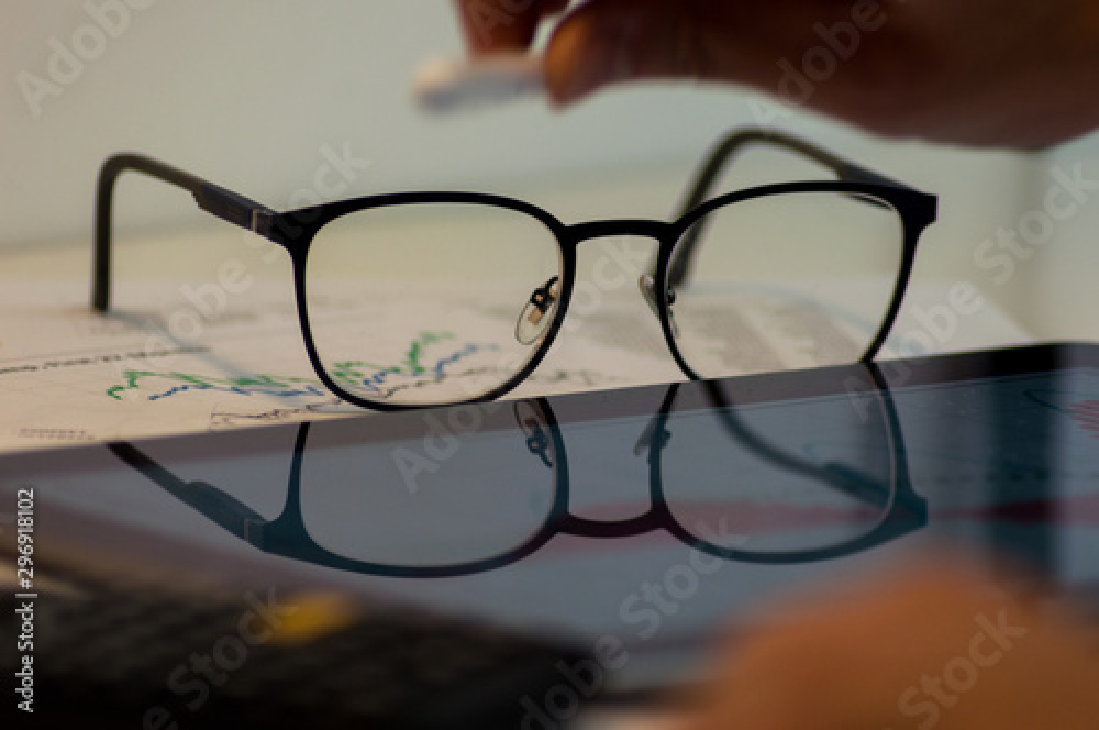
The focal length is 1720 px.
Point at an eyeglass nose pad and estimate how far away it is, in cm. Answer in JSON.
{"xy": [537, 313], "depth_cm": 34.1}
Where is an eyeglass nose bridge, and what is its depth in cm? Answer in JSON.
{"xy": [620, 229], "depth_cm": 34.1}
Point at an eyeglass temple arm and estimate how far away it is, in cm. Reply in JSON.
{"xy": [724, 159], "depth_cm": 44.5}
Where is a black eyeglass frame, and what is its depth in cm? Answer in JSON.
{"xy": [568, 236], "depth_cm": 33.7}
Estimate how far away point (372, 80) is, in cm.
50.7
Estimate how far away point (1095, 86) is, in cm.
39.6
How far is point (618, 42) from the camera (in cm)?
37.0
